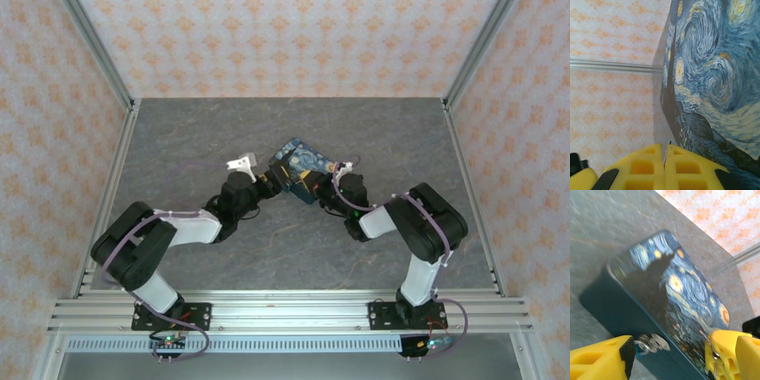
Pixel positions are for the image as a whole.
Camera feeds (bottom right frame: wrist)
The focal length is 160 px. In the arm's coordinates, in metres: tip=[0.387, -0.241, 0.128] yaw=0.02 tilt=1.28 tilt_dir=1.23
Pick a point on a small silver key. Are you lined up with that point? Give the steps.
Small silver key: pixel (652, 343)
Going straight down, the gripper lands at: (598, 367)
Gap right in the picture ≈ 0.025 m
Gap up in the picture ≈ 0.019 m
Picture right, in the arm's axes = (cos(yaw), sin(yaw)) = (cos(0.02), sin(0.02)) = (1.000, 0.020)
Picture up, in the arm's axes = (-sin(yaw), cos(yaw)) = (-0.020, 1.000)
Move = gap right × picture right + gap up × picture up = 0.025 × (1.000, 0.020) + 0.019 × (-0.020, 1.000) = (0.025, 0.019) m
New position = tip + move = (0.387, -0.241) + (0.025, 0.019) = (0.412, -0.222) m
Length of the move = √(0.025² + 0.019²) = 0.031 m
Lined up (within 0.02 m)? 0.031 ≥ 0.02, so no
